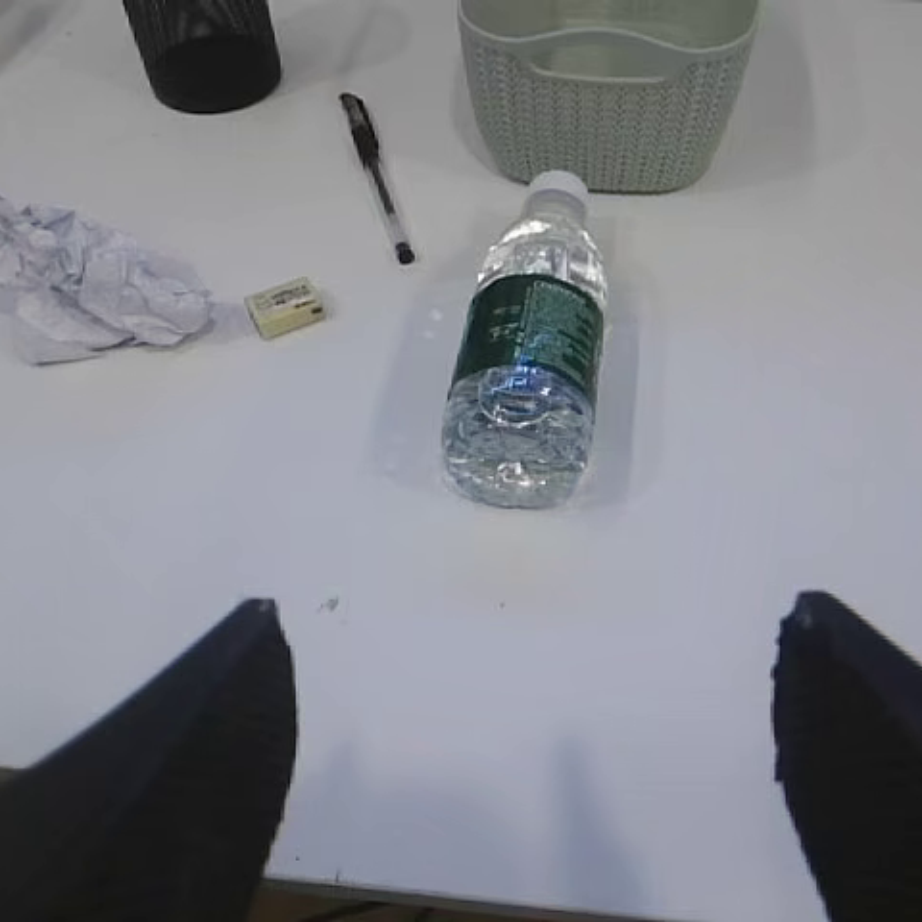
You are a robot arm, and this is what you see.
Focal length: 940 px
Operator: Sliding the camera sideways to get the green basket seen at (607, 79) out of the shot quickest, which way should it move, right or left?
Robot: left
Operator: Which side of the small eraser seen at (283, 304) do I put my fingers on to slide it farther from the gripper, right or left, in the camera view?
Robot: right
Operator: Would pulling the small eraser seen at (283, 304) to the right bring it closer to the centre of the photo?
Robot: yes
